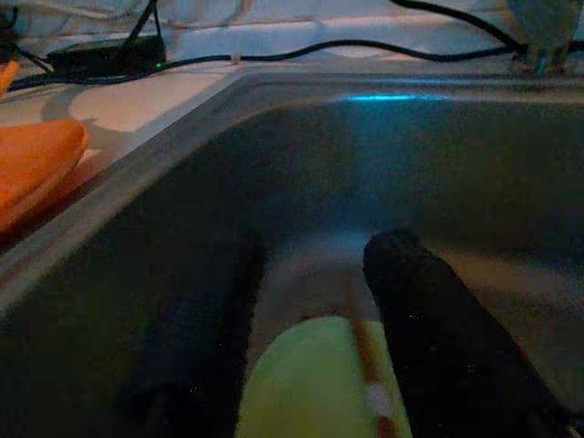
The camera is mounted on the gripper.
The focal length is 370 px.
Depth-wise, the surface at <304, 42> exceeds the surface at <495, 23> by 3 inches.
From the lens, the surface at <332, 342> is about 11 inches away.
Along the optical axis, the surface at <569, 298> is offset behind the surface at <332, 414> by 3 inches.
Depth comparison of the surface at <381, 62> and the surface at <443, 276>: the farther is the surface at <381, 62>.
As the crow flies, the surface at <332, 342> to the surface at <443, 276> is 9 inches.
The distance from the surface at <381, 62> to the surface at <332, 414> is 12 inches.
Measured in 3D, the distance from the surface at <569, 298> to the surface at <304, 42> is 14 inches.
